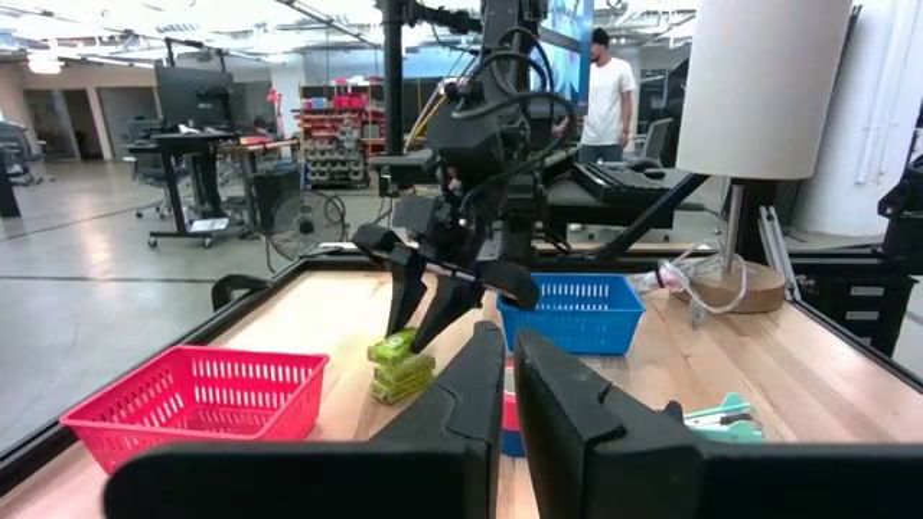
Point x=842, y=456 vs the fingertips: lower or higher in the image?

lower

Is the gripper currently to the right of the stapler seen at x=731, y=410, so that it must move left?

no

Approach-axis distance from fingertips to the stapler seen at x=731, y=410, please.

approximately 8.7 inches

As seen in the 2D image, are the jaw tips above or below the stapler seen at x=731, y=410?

above

